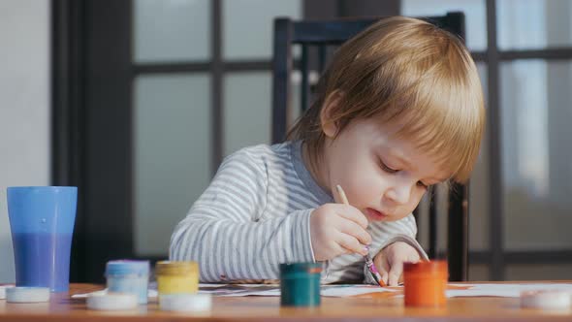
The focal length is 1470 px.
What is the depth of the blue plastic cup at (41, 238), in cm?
139.1
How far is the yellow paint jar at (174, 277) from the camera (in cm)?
118.8
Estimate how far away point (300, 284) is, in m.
1.148
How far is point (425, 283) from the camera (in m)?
1.143
